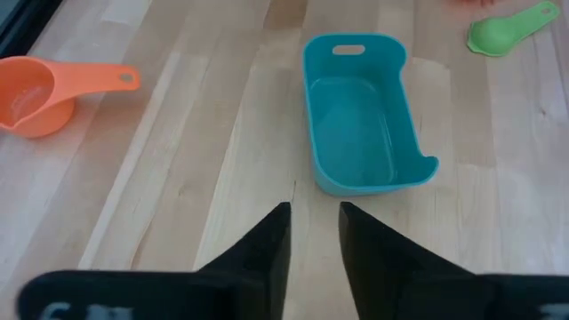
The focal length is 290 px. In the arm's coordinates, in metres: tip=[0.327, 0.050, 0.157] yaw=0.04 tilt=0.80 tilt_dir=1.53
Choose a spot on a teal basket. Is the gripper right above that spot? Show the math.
Teal basket: pixel (370, 161)
Going straight down, the gripper lands at: (283, 264)
Error right in the picture: about 0.088 m
Error up in the picture: about 0.101 m
Picture right, in the arm's axes = (cos(yaw), sin(yaw)) = (cos(0.04), sin(0.04)) = (0.999, 0.040)
Picture up, in the arm's axes = (-sin(yaw), cos(yaw)) = (-0.040, 0.999)
Move = error right * picture right + error up * picture up = 0.088 * (0.999, 0.040) + 0.101 * (-0.040, 0.999) = (0.084, 0.104) m
Target = tip + move = (0.327, 0.050) + (0.084, 0.104) = (0.411, 0.154) m
Distance to move = sqrt(0.084^2 + 0.104^2) = 0.134 m
Lined up (within 0.02 m)? 0.134 >= 0.02, so no
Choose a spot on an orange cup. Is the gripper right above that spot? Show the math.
Orange cup: pixel (42, 84)
Going straight down, the gripper lands at: (283, 264)
Error right in the picture: about -0.246 m
Error up in the picture: about 0.165 m
Picture right, in the arm's axes = (cos(yaw), sin(yaw)) = (cos(0.04), sin(0.04)) = (0.999, 0.040)
Picture up, in the arm's axes = (-sin(yaw), cos(yaw)) = (-0.040, 0.999)
Move = error right * picture right + error up * picture up = -0.246 * (0.999, 0.040) + 0.165 * (-0.040, 0.999) = (-0.252, 0.155) m
Target = tip + move = (0.327, 0.050) + (-0.252, 0.155) = (0.075, 0.205) m
Distance to move = sqrt((-0.252)^2 + 0.155^2) = 0.296 m
Lined up (within 0.02 m)? 0.296 >= 0.02, so no
